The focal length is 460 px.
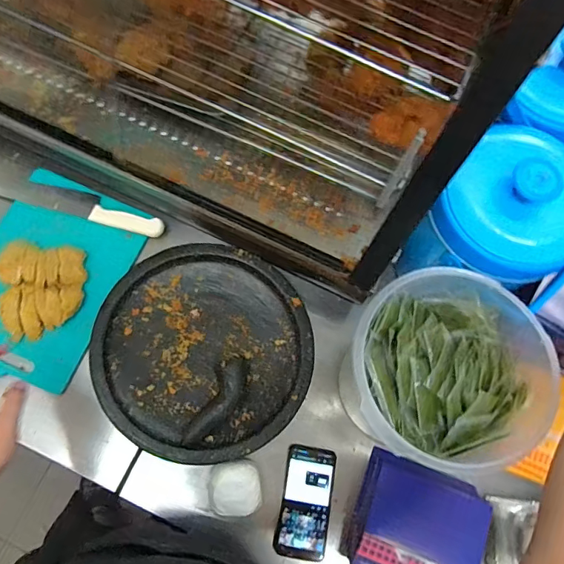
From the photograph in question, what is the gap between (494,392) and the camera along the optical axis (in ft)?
2.081

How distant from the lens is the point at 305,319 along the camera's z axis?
740mm

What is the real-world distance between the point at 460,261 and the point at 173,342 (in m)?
0.454

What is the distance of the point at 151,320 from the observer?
74.0 centimetres

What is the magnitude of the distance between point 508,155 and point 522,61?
21.1 centimetres

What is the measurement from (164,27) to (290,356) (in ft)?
1.763

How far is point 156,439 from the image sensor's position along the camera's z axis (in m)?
0.673

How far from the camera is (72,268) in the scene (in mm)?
766

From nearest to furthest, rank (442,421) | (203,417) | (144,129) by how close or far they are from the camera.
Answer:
(442,421), (203,417), (144,129)

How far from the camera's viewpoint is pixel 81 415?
2.481 ft

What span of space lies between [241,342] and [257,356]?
0.113 ft

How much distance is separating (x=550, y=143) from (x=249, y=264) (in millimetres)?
464

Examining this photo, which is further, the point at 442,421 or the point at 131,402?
the point at 131,402

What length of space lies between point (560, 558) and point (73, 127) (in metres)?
0.828

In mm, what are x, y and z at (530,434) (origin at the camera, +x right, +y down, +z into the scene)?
(304, 189, 571)

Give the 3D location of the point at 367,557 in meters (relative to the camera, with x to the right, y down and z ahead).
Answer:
(0.125, 0.402, 0.646)

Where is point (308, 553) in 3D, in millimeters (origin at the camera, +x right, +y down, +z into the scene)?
(41, 421, 681)

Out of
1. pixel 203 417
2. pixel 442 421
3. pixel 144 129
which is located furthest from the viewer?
pixel 144 129

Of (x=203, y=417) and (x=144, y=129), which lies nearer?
(x=203, y=417)

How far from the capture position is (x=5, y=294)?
29.20 inches

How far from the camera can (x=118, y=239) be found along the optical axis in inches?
31.85

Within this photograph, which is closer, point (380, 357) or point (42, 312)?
point (380, 357)

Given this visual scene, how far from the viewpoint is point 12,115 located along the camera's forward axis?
0.776 meters
